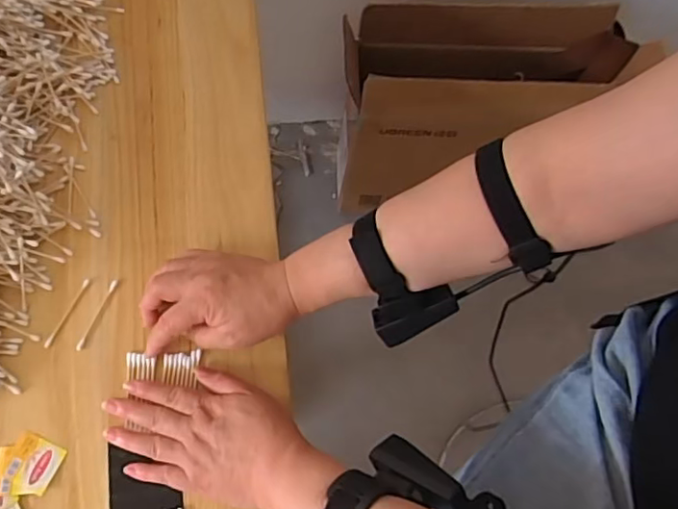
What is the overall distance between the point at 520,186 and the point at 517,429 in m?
0.21

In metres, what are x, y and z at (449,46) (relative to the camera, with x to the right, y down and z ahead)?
(0.168, -0.322, 0.909)

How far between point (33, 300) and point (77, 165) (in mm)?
145

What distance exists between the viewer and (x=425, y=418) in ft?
3.32

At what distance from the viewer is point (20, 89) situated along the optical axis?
55.6 cm

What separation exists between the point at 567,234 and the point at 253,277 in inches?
9.38

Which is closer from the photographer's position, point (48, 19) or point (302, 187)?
point (48, 19)

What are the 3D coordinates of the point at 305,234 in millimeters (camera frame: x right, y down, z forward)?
(-66, -39, 1090)

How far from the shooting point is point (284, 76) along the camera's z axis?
1071 mm

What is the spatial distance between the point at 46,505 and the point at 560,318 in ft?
3.07

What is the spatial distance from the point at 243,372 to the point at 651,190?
1.095ft

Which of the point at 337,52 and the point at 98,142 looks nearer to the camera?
the point at 98,142

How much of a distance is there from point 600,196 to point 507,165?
6.6cm

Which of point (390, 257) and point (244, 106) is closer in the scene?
point (390, 257)

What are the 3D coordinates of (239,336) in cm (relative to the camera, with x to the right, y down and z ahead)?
(-8.2, 6.7, 46.5)

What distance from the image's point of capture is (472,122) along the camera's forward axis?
2.821 ft

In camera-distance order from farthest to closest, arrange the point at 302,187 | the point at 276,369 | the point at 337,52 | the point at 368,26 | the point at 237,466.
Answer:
1. the point at 302,187
2. the point at 337,52
3. the point at 368,26
4. the point at 276,369
5. the point at 237,466

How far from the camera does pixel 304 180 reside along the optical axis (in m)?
1.15

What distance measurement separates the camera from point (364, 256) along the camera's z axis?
0.45m

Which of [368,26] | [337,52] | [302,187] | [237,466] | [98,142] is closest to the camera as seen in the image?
[237,466]

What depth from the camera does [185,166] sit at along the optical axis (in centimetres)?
56.4

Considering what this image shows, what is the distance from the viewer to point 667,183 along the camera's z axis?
13.56 inches

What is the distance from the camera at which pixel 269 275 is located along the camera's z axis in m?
0.48
